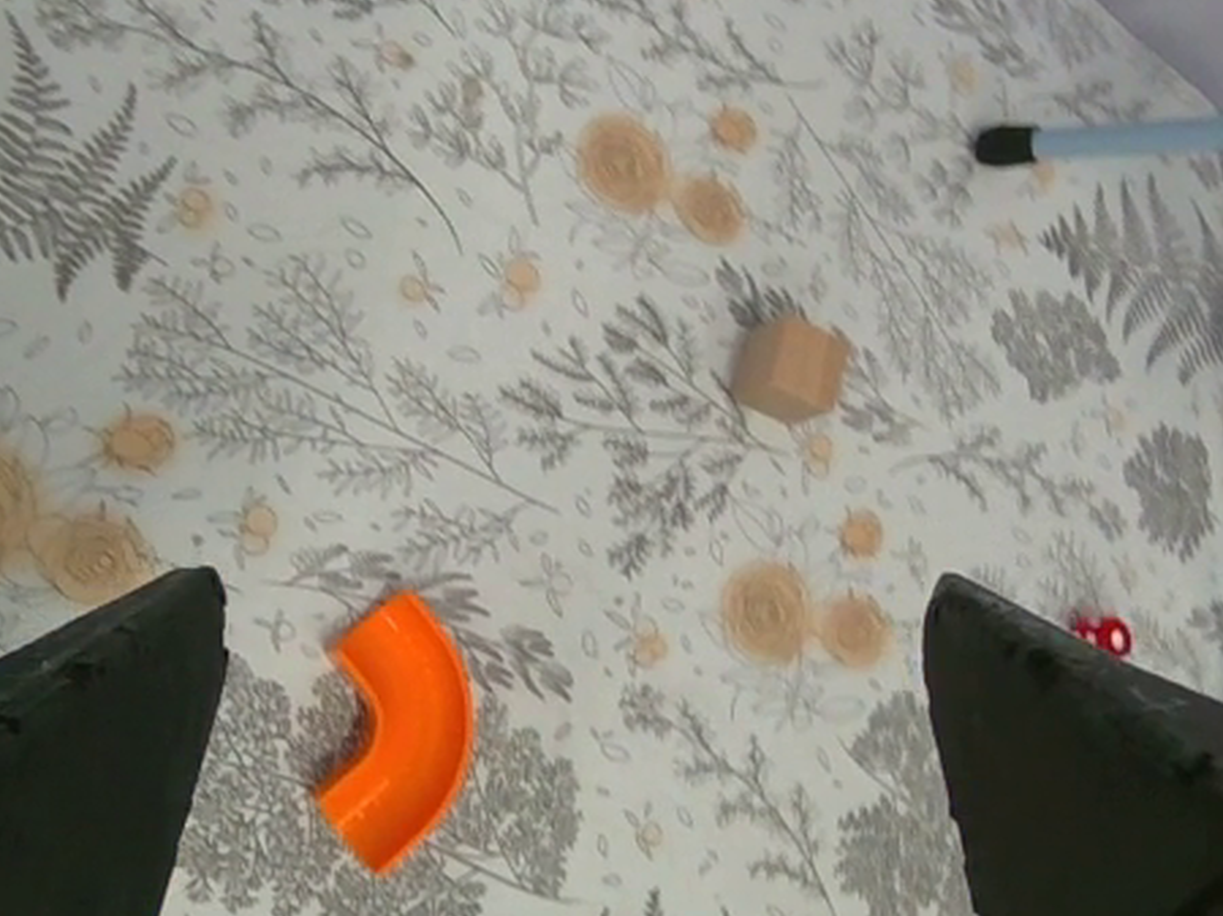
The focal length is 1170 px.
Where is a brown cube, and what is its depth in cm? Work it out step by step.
Position in the image: (794, 357)
Endpoints: (742, 349), (838, 387)
Apparent size = sqrt((838 - 742)**2 + (387 - 349)**2) = 103 px
Physical size ~ 3.9 cm
Depth = focal length * physical size / apparent size = 1170 * 3.9 / 103 = 44.3 cm
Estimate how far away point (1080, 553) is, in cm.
51.4
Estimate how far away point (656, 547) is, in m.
0.435
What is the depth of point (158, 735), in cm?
12.5
